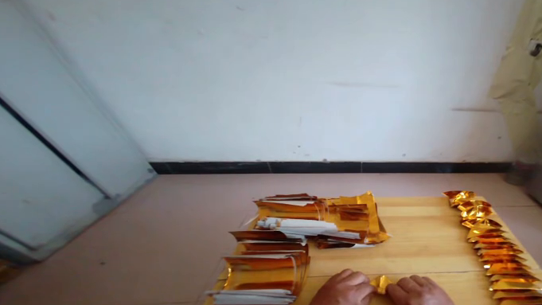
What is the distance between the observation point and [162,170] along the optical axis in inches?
80.89

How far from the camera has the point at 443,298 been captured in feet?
0.826

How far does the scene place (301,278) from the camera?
1.348ft

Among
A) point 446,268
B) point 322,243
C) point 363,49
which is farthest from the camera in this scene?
point 363,49

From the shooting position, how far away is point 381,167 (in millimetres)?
1657

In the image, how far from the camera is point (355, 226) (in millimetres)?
540

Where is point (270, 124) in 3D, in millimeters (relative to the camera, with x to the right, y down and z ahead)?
(13, -213, 1697)

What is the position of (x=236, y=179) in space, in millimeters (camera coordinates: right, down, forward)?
(-218, 250, 1938)

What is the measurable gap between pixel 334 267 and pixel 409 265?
144 millimetres

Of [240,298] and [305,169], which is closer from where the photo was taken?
[240,298]

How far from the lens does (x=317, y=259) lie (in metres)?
0.457

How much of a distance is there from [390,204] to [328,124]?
108.0cm

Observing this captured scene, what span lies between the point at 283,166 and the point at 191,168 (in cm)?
58.9

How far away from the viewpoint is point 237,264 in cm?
45.4

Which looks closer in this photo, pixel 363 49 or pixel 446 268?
pixel 446 268

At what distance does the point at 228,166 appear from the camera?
195.3cm

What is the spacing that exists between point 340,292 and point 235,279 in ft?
0.660

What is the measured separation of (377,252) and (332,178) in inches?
48.18

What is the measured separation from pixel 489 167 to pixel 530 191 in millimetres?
361

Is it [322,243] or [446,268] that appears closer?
[446,268]

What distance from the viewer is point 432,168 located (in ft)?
5.145

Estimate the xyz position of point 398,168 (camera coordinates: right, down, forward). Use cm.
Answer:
(85.0, 11.4, 163.4)

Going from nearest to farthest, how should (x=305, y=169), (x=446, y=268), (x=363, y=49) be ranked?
(x=446, y=268) → (x=363, y=49) → (x=305, y=169)
